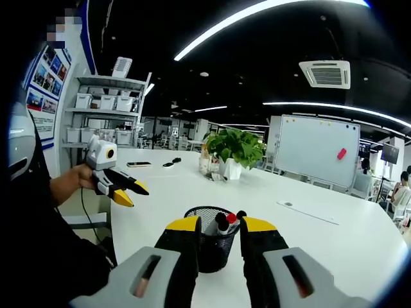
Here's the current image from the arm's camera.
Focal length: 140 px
depth reading for the holder at x=212, y=244 (inches) = 6
distance camera to point x=211, y=120 (inches) = 223
lens-to-point x=183, y=160 distance (inches) = 48
point x=304, y=221 compared to point x=252, y=242, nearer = point x=252, y=242
